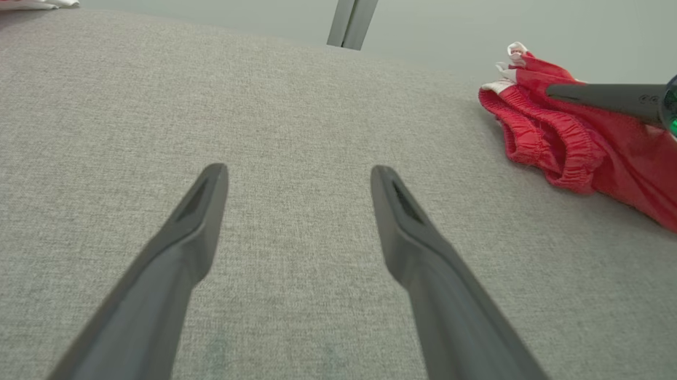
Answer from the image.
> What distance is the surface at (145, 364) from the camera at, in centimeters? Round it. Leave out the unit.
6
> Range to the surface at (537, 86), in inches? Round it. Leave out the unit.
12
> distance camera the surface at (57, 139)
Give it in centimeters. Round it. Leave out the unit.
19
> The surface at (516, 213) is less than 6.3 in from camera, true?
no
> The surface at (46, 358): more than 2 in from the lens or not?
yes
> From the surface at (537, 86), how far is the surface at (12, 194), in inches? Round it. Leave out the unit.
14
